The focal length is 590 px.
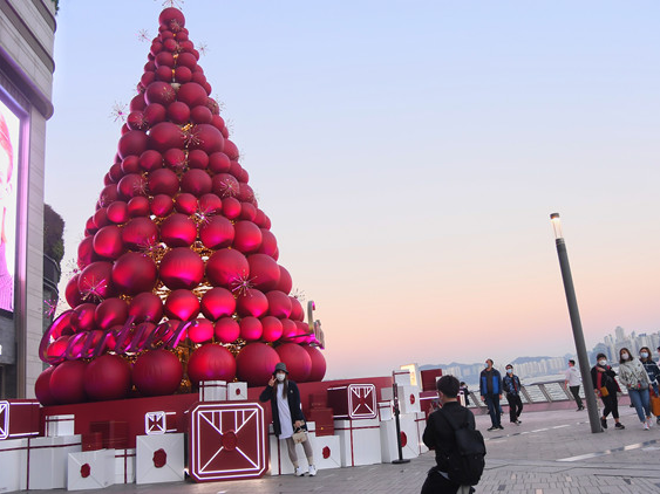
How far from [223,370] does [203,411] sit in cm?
216

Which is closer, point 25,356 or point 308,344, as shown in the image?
point 308,344

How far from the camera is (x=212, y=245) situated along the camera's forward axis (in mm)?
13195

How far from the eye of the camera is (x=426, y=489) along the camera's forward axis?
432 cm

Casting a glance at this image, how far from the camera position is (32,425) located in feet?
35.6

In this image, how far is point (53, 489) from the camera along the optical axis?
9933 mm

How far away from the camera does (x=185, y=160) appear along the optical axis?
558 inches

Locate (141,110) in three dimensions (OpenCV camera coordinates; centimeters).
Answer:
(-480, -348, 1529)

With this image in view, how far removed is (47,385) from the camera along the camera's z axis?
40.5 feet

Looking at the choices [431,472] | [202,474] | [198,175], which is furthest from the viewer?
[198,175]

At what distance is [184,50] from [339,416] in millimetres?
10334

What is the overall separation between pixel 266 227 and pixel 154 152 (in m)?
3.22

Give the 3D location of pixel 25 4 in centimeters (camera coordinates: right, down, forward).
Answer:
(-1666, -1331, 3306)

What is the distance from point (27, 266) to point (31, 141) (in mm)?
6925

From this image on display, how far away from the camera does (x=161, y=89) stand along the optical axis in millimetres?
14728

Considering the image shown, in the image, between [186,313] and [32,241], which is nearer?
[186,313]

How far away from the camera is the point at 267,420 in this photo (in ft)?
36.7

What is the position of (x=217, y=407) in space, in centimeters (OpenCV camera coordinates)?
(-181, 260, 965)

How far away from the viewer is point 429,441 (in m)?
4.25

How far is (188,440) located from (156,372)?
189cm

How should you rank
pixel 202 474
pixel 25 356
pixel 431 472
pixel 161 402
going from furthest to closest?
1. pixel 25 356
2. pixel 161 402
3. pixel 202 474
4. pixel 431 472

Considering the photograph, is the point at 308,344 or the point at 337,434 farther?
the point at 308,344

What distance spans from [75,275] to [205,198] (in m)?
3.50
